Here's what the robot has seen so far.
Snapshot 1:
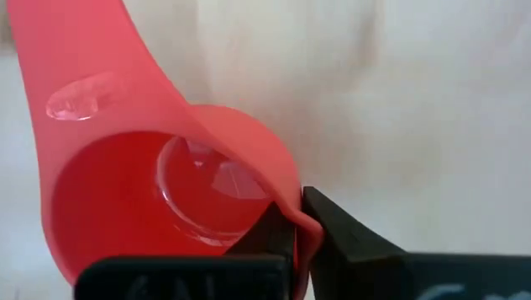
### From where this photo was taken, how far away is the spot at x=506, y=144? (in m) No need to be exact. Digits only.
0.12

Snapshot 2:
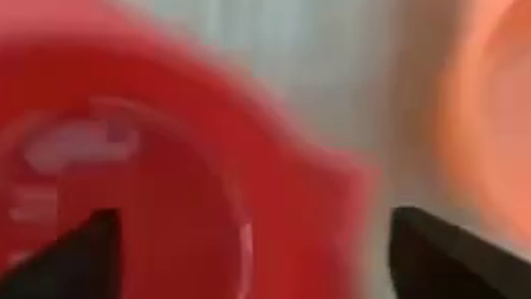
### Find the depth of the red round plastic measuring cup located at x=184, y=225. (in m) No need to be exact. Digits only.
0.15

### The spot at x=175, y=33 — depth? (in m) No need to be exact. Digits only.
0.15

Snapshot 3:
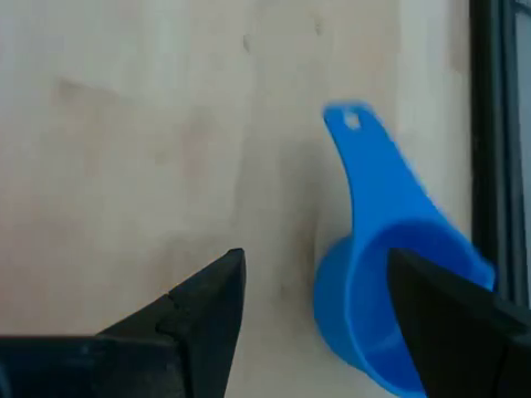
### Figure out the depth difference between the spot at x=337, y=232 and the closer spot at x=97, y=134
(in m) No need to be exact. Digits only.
0.03

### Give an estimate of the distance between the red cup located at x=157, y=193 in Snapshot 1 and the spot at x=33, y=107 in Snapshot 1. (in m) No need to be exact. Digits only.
0.06

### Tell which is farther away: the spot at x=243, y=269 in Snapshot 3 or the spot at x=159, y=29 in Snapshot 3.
spot at x=159, y=29 in Snapshot 3

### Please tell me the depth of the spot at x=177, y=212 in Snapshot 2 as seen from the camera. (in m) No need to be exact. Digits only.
0.15

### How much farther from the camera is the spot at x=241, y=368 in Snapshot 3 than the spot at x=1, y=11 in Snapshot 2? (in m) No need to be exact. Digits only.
0.03

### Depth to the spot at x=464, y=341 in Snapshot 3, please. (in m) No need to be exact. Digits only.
0.07

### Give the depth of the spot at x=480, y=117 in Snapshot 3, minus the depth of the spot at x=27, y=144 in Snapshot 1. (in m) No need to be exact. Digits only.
0.09

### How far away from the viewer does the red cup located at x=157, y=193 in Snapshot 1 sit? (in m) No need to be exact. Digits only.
0.14

